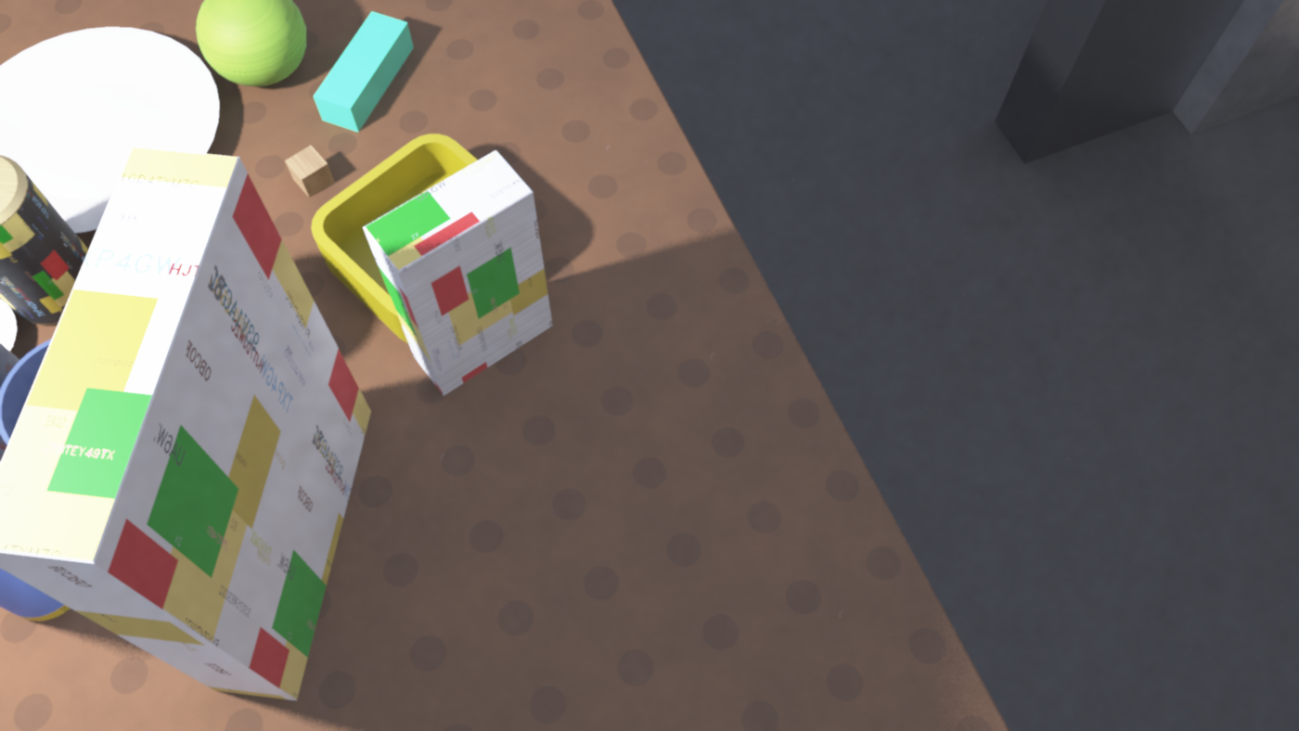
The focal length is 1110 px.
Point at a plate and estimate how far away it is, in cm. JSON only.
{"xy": [100, 111], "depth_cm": 89.3}
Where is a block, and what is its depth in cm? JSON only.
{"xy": [364, 71], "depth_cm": 88.2}
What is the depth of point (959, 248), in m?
1.81
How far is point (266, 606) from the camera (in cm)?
62.0
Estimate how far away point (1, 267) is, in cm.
73.6
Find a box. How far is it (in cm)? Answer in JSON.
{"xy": [465, 270], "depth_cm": 68.0}
